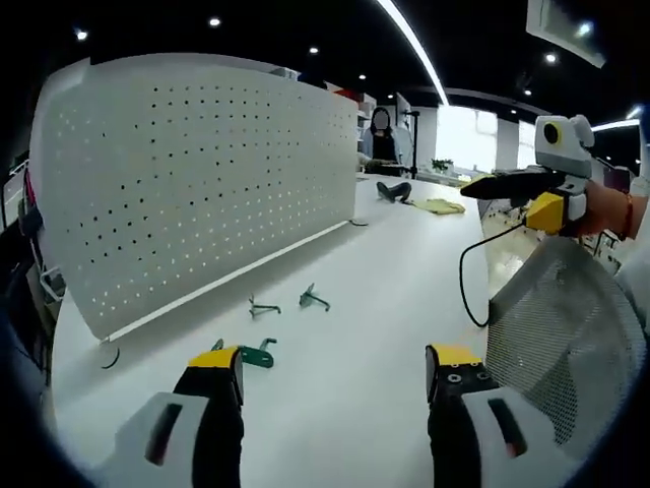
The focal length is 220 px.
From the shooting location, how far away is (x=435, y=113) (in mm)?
4265

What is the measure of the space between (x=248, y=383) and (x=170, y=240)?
22.5 cm

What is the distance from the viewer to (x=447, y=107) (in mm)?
4015

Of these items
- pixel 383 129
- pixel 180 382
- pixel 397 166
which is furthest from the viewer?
pixel 383 129

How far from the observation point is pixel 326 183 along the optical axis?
20.30 inches

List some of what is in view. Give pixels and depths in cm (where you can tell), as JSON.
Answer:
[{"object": "black cable", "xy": [464, 290]}, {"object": "green hook", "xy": [252, 354], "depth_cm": 20.4}, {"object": "perforated mounting plate", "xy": [193, 173], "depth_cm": 25.3}, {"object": "white table", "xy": [376, 305], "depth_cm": 31.2}]

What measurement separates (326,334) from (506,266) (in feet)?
9.061

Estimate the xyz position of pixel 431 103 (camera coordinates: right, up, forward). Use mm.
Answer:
(2621, 3785, 4161)

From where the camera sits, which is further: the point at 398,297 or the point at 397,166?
the point at 397,166

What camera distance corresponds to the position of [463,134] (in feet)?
13.374

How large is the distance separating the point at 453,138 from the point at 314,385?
5.936m

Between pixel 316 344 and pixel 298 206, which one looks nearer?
pixel 316 344

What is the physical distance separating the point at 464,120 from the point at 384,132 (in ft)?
12.209

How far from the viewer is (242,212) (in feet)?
1.144

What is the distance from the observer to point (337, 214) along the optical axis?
1.967ft

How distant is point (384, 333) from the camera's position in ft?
0.848

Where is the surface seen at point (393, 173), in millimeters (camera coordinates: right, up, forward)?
(672, 803, 2108)

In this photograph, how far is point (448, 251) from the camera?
484mm
